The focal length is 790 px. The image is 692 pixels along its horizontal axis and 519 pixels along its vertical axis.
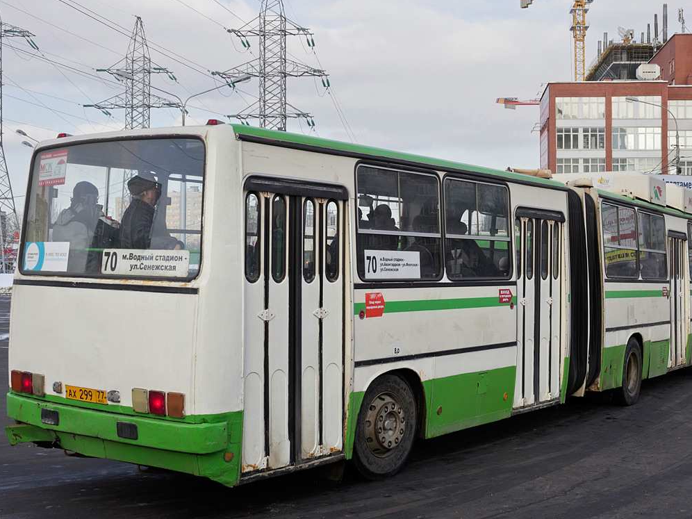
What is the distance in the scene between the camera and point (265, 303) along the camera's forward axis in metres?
6.02

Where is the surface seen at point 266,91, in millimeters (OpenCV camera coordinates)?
(-3839, -8127, 38180)

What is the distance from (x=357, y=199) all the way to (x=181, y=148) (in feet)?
5.47

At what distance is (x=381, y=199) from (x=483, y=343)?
2233mm

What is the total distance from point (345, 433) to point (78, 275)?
252 centimetres

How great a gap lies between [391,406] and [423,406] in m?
0.49

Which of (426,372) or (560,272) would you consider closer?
(426,372)

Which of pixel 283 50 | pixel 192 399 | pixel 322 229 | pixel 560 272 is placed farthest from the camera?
pixel 283 50

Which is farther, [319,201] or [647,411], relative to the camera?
[647,411]

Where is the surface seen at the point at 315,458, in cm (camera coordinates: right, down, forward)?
(-24, 161, 637)

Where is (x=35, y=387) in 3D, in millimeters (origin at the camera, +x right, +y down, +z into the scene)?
(-2492, 1026, 6377)

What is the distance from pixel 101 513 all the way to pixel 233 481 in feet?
3.91

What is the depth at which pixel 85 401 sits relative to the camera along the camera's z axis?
19.7 feet

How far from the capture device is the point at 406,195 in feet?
24.3

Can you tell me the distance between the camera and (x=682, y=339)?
14026 millimetres

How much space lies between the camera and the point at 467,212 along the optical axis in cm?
822

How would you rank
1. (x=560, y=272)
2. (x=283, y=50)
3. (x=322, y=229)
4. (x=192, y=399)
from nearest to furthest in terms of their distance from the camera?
(x=192, y=399)
(x=322, y=229)
(x=560, y=272)
(x=283, y=50)

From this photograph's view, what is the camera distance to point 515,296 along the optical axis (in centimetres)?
897

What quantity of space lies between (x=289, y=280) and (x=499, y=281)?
3.28 metres

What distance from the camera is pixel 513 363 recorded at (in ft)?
29.3

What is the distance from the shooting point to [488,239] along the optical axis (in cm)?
851

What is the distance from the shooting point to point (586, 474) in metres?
7.61
